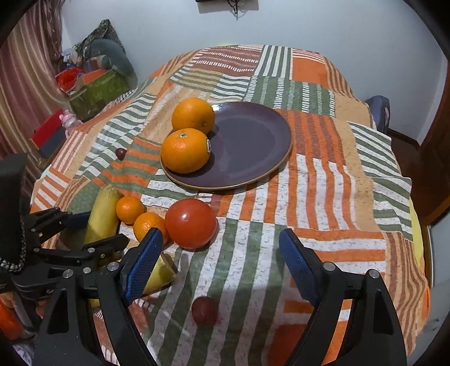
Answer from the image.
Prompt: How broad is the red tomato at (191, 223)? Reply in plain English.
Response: 0.046 m or so.

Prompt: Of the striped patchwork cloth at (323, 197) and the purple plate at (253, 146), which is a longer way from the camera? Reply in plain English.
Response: It's the purple plate.

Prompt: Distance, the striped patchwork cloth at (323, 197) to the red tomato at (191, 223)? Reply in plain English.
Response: It's about 0.149 m.

